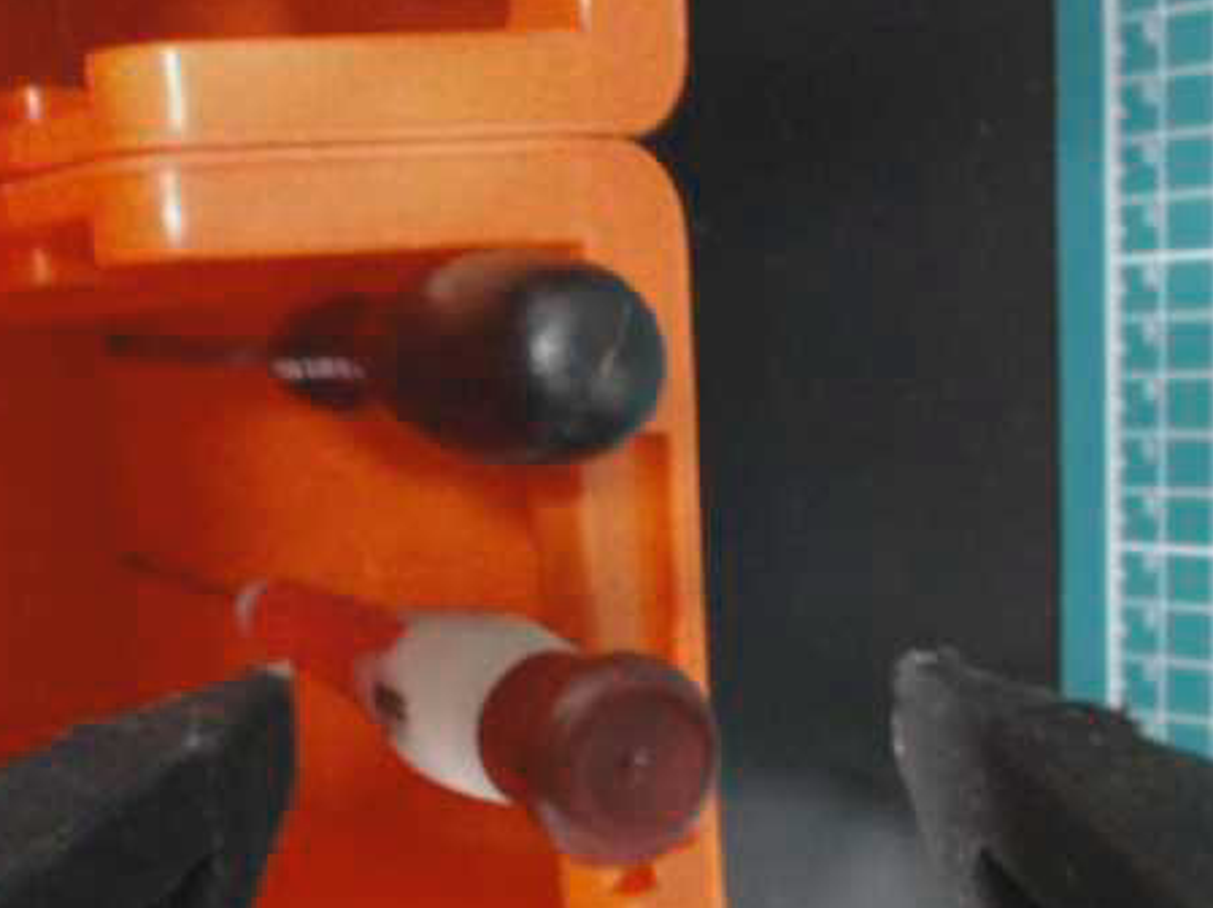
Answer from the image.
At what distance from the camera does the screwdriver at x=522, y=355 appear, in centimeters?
About 14.7 cm
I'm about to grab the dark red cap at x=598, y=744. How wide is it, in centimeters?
About 2.1 cm
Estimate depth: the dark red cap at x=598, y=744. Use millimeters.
About 148 mm
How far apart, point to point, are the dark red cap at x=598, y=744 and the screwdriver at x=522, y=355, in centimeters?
About 3.4 cm
